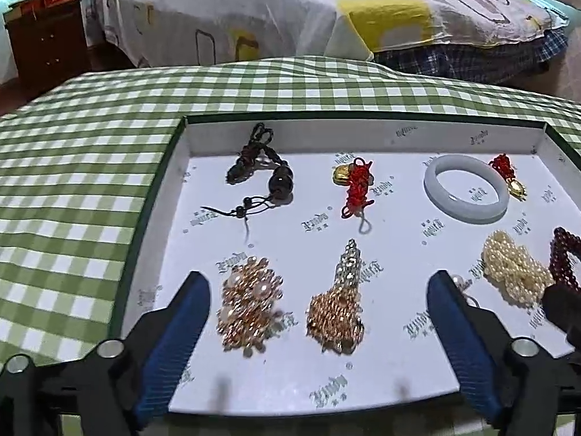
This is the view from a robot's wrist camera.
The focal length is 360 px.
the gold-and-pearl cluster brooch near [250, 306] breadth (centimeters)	2.8
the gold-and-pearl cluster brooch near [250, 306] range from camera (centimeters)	16.8
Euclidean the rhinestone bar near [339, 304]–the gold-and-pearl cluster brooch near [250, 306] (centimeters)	4.5
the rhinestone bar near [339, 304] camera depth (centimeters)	17.4
